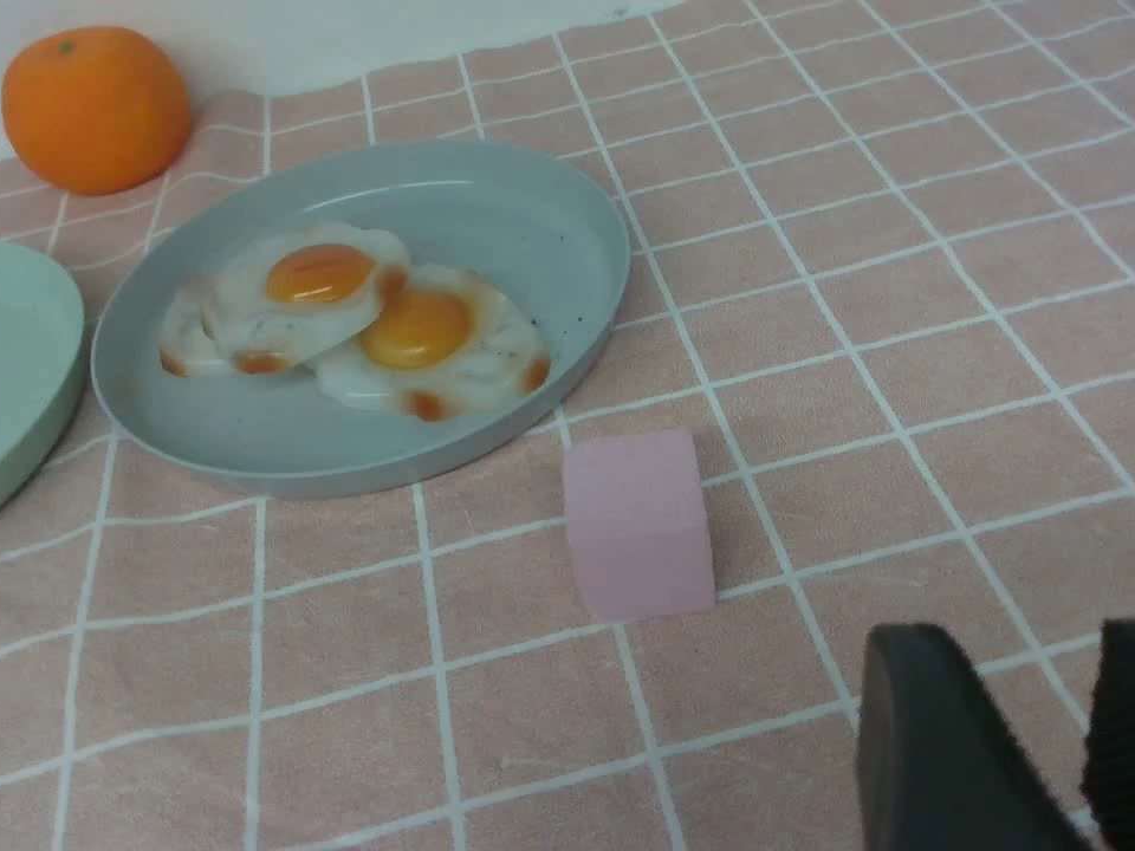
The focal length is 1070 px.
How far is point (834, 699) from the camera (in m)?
0.260
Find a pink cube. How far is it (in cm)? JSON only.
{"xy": [639, 521], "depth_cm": 26.5}
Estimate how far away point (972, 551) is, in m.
0.285
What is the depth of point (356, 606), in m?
0.298
